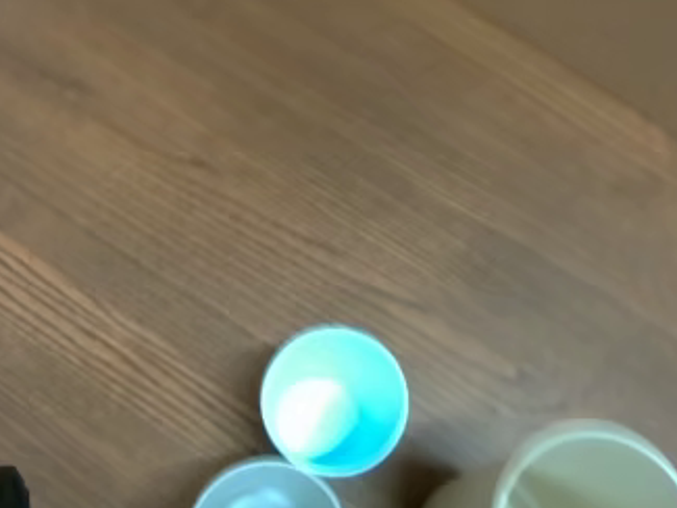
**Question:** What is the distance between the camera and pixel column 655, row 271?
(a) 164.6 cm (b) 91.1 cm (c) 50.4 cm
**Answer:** (c) 50.4 cm

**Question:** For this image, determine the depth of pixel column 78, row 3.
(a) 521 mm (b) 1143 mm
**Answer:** (a) 521 mm

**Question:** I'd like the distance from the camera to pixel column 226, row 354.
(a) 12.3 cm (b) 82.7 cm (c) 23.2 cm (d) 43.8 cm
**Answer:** (d) 43.8 cm

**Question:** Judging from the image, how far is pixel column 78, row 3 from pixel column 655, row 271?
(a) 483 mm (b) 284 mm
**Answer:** (a) 483 mm

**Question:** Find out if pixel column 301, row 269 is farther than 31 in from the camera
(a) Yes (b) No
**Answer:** (b) No

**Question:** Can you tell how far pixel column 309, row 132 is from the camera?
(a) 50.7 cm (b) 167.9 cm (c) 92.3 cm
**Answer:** (a) 50.7 cm

